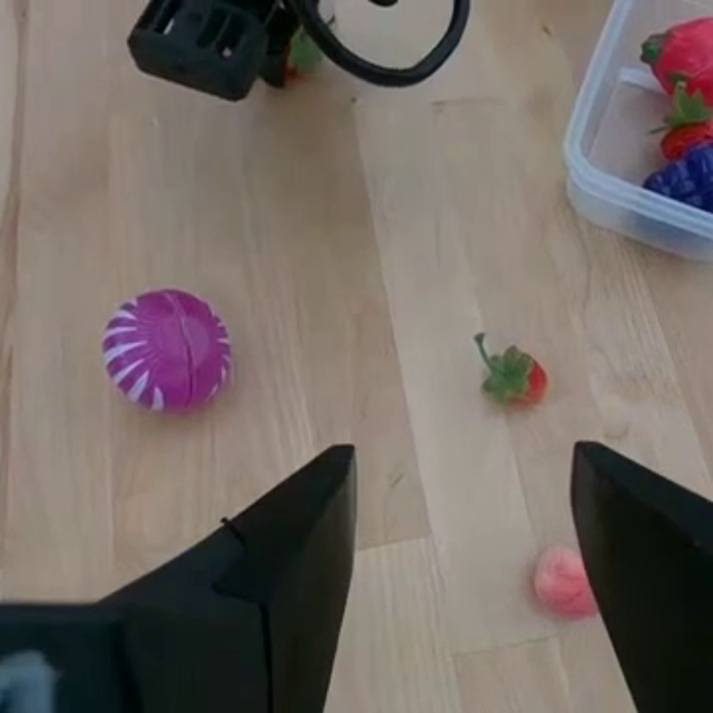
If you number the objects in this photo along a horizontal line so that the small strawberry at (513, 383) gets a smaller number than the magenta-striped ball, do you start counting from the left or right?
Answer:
Right.
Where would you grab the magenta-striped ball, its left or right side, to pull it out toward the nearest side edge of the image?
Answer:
Left.
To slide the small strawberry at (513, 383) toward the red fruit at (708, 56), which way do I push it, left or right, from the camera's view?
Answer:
Right.
